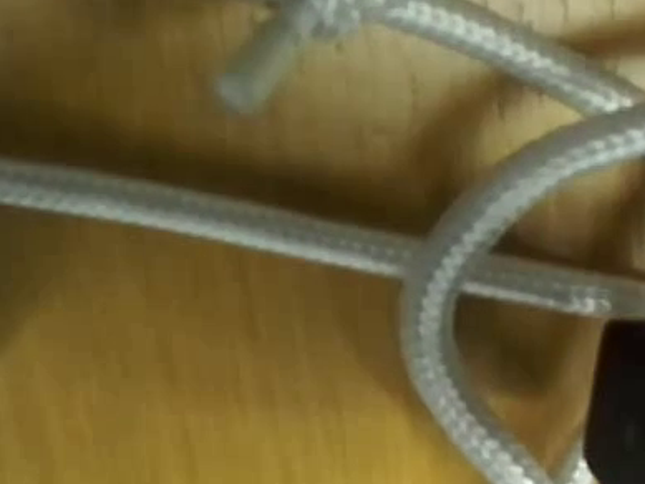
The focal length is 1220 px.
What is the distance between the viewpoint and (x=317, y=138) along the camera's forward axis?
0.168 m

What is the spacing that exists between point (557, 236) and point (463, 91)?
26 mm

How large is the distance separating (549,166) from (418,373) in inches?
1.32

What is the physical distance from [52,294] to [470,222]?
0.186 ft

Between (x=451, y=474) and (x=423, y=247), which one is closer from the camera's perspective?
(x=423, y=247)

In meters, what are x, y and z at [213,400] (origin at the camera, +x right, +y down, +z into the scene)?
(-0.016, 0.023, 0.179)

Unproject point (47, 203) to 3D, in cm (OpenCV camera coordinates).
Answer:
(-3.6, -0.5, 15.9)

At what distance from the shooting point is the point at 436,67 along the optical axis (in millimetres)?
169

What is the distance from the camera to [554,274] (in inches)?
7.01

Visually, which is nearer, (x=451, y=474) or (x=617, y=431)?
(x=617, y=431)

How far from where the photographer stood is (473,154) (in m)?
0.174

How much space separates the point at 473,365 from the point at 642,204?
0.032 metres

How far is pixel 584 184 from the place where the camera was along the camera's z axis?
179mm

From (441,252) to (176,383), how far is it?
4.2 centimetres

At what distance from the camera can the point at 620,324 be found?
0.167m

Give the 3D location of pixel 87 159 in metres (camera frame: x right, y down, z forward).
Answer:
(-0.032, -0.011, 0.162)

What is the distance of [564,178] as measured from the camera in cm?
16.5

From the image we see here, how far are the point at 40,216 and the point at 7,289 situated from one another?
12 mm

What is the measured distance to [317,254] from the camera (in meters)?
0.170

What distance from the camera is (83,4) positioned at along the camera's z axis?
0.155 meters
